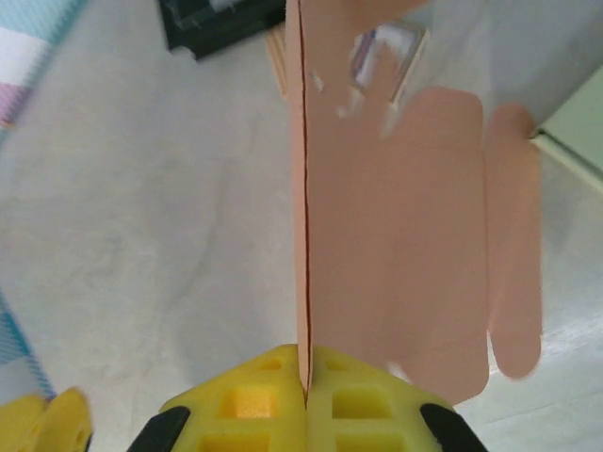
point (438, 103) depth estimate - 28.8 centimeters
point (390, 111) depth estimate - 28.5 centimeters
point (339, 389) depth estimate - 7.0 centimeters
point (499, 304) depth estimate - 28.3 centimeters
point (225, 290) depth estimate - 42.6 centimeters
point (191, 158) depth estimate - 41.5 centimeters
